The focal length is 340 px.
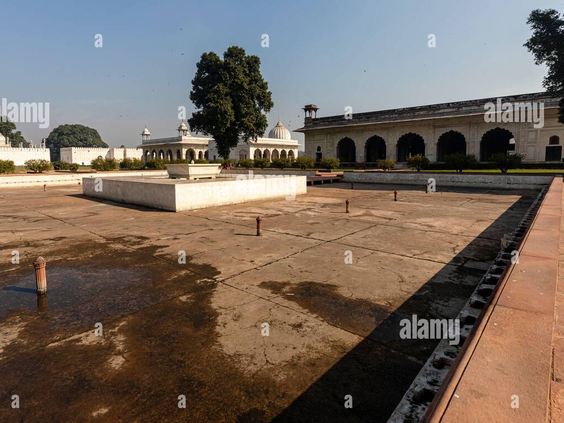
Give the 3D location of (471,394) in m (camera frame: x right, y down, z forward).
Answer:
(1.14, 1.11, 2.14)

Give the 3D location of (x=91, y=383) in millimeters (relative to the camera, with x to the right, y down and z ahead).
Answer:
(-1723, 1549, 3027)

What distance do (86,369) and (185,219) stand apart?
8231 millimetres

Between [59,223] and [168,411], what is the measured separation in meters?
10.1

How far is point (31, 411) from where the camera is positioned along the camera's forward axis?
2663 millimetres

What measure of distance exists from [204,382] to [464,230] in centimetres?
861

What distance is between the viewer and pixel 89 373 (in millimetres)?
3176

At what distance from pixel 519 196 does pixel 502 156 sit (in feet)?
27.4

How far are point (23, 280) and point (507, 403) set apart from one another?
676 cm

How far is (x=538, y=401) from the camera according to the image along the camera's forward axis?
2087 millimetres

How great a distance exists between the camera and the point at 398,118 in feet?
129

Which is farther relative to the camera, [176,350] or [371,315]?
[371,315]

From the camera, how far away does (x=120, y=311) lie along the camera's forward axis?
14.8ft

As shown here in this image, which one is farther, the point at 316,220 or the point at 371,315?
the point at 316,220

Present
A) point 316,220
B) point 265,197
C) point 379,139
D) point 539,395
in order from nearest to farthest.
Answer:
point 539,395, point 316,220, point 265,197, point 379,139

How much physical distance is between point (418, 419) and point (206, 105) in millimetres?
38819

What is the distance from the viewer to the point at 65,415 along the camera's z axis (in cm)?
263

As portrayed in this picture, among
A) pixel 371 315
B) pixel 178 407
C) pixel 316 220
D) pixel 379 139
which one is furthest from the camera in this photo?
pixel 379 139

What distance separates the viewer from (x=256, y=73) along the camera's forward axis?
38.6 m

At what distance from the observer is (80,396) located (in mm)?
2841

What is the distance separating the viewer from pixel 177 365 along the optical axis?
10.9 feet

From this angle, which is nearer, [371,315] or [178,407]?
[178,407]

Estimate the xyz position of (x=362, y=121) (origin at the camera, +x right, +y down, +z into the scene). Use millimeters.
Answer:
(9687, -10999, 42386)
